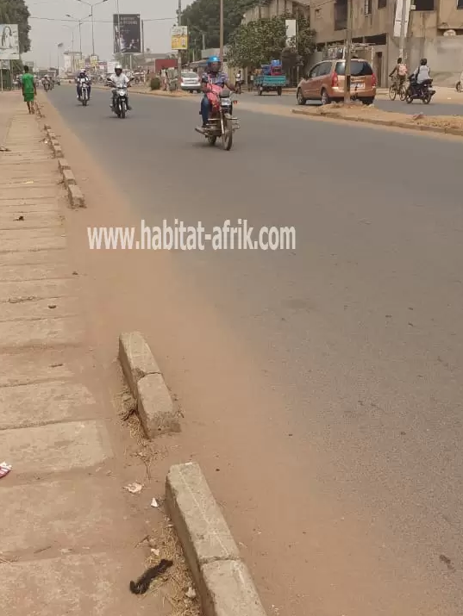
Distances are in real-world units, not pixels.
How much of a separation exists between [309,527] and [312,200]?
686 centimetres

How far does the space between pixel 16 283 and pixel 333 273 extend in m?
2.44

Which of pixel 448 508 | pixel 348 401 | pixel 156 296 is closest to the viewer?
pixel 448 508

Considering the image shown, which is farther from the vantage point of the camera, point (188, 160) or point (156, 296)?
point (188, 160)

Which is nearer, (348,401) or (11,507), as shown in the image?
(11,507)

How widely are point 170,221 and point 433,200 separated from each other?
10.2 feet

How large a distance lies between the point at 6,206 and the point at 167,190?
2103 millimetres

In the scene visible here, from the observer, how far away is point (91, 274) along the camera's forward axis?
651 cm

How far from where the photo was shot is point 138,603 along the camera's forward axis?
8.47 ft

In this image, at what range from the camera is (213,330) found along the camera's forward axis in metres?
5.15

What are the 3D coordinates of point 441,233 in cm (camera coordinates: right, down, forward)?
(195, -70, 760)

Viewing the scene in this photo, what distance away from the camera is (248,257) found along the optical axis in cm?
701

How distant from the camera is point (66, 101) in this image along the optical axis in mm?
44057

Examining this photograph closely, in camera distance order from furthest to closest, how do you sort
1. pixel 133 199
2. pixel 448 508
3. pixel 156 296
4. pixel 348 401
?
pixel 133 199
pixel 156 296
pixel 348 401
pixel 448 508

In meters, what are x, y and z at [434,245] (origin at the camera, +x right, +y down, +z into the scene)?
(1.76, -0.55, 7.12)

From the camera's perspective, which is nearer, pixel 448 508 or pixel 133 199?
pixel 448 508

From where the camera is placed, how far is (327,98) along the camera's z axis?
1135 inches

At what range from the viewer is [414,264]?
6.49 m

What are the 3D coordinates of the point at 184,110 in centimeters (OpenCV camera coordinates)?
(-172, -733, 2953)

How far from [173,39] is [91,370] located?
224 ft

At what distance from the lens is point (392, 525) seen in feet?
9.86

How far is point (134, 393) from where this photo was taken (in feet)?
13.2

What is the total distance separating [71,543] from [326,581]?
34.8 inches
